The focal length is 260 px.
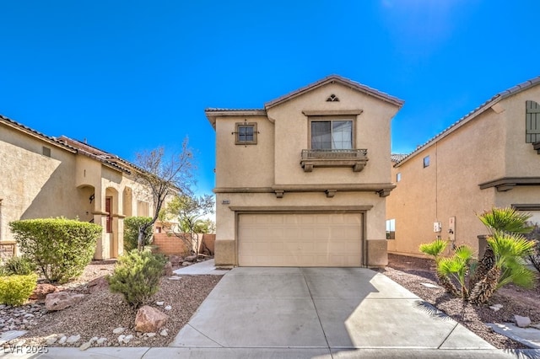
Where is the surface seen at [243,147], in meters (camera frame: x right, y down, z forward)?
(-1.09, -1.34, 10.80)

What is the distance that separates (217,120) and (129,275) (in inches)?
279

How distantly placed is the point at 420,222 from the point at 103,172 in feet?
56.3

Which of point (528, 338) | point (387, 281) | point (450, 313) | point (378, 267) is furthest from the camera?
point (378, 267)

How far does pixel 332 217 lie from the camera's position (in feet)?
34.9

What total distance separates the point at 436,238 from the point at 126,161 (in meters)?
18.6

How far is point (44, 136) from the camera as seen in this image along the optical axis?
11453 mm

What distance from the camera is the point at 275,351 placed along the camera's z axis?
439 centimetres

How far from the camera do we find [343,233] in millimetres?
10570

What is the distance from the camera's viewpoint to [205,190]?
1399cm

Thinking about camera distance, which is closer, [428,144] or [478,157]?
[478,157]

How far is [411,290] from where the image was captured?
742 cm

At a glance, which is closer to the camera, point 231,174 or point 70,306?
point 70,306

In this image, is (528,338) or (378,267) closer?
(528,338)

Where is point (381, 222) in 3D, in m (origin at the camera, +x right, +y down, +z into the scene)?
(4.46, 1.70, 10.47)

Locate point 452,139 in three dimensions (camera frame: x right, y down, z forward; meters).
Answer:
(8.57, -1.88, 12.30)

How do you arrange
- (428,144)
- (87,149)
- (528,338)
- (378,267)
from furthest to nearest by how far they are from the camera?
(87,149), (428,144), (378,267), (528,338)

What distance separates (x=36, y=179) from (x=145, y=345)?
34.7 ft

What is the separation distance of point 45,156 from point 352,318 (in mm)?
13774

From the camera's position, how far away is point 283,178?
1029 centimetres

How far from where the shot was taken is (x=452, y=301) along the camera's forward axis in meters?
6.48

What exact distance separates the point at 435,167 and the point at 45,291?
16549 millimetres

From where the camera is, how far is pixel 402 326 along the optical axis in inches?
208
